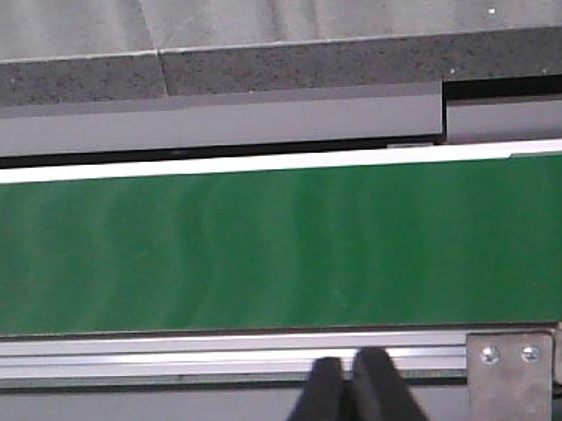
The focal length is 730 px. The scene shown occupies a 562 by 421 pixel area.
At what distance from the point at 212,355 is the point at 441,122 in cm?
34.1

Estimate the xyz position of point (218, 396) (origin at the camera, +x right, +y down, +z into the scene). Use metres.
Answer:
(-0.031, 0.092, 0.369)

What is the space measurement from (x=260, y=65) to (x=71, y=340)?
0.310 meters

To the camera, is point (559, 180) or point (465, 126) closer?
point (559, 180)

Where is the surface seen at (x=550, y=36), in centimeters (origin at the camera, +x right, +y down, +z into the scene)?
(19.5, -12.6, 51.8)

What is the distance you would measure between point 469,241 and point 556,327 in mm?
69

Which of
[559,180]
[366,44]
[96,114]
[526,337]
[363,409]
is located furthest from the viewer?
[96,114]

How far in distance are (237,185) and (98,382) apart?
0.136m

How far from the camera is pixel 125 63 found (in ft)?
1.938

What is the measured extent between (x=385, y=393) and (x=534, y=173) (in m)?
0.311

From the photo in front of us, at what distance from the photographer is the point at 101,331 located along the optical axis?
1.040ft

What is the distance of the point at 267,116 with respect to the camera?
0.604m

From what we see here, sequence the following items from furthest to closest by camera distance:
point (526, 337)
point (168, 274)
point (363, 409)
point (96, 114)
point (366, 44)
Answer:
point (96, 114) > point (366, 44) > point (168, 274) > point (526, 337) > point (363, 409)

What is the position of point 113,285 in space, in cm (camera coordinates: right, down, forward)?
(-7.6, 3.4, 34.5)

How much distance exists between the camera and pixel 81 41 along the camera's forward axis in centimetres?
63.4

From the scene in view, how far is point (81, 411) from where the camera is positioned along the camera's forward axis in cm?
37.6

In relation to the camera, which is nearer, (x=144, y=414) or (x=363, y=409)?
(x=363, y=409)

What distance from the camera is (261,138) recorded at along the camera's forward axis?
617 mm

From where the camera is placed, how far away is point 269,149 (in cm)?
62.1

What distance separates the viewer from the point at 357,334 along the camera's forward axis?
0.290 meters

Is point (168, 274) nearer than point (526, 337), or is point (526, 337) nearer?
point (526, 337)

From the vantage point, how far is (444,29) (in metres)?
0.539

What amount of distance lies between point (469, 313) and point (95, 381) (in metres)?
0.163
